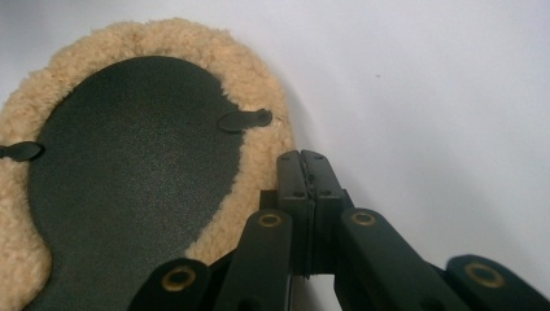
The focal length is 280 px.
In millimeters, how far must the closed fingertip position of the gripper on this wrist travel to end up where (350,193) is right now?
27

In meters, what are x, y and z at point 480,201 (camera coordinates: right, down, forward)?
(0.085, 0.019, 0.115)

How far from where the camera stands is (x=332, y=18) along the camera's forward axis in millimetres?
145

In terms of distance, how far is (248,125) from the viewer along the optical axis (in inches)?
3.78

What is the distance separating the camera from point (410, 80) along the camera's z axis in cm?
13.2

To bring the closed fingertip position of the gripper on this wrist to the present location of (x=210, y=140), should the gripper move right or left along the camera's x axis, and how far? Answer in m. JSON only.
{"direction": "left", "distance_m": 0.031}

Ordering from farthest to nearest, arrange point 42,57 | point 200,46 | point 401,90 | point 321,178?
point 42,57 > point 401,90 > point 200,46 > point 321,178

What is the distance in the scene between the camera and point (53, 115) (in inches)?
4.32

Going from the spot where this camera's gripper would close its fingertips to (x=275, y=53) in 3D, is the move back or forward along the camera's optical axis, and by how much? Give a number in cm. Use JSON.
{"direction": "forward", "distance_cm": 3.0}

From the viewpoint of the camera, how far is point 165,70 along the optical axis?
11.0 cm

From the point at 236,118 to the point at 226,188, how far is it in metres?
0.024

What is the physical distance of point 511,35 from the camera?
0.438ft

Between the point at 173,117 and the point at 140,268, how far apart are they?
0.051 metres

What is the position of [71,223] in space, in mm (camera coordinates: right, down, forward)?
(-68, 23, 94)

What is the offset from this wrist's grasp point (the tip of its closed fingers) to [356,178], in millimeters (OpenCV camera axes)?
(27, 1, 10)

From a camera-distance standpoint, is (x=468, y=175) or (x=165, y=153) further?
(x=468, y=175)

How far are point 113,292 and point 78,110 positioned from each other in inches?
2.72

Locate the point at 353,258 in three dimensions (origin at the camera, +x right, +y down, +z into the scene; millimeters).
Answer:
(18, 23, 64)

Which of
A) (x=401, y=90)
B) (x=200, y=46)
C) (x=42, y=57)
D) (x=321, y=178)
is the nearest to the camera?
(x=321, y=178)

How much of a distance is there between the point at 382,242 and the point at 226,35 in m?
0.096

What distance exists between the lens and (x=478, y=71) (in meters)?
0.130

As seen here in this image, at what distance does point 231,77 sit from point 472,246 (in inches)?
4.53

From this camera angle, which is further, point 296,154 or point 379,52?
point 379,52

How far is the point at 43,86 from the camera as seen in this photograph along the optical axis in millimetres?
111

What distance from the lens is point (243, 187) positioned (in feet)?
0.298

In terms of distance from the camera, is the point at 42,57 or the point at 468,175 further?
the point at 42,57

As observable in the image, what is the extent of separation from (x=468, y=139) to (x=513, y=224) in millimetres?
38
